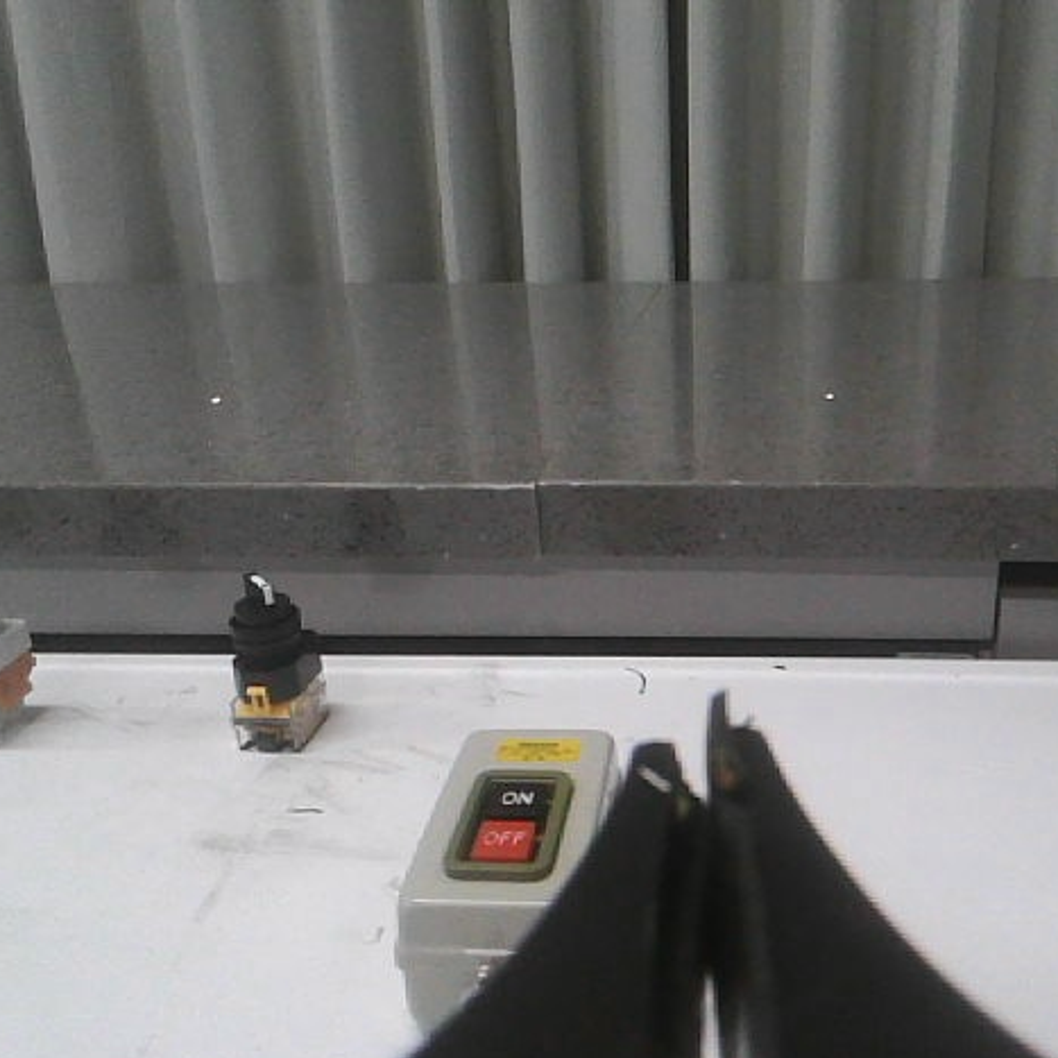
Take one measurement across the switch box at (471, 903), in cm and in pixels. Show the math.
True span ≈ 10.4 cm
Opposite edges: (414, 1018), (557, 732)
Apparent span = √((557 − 414)² + (1018 − 732)²) = 320 px
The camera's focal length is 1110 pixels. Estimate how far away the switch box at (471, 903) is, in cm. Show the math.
Distance from the camera = focal length × true span ÷ apparent span = 1110 × 10.4 ÷ 320 = 36.1 cm
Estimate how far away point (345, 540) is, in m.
0.542
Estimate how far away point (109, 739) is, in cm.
50.0
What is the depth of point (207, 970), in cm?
36.8
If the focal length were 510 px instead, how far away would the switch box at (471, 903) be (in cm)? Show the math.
Distance from the camera = focal length × true span ÷ apparent span = 510 × 10.4 ÷ 320 = 16.6 cm
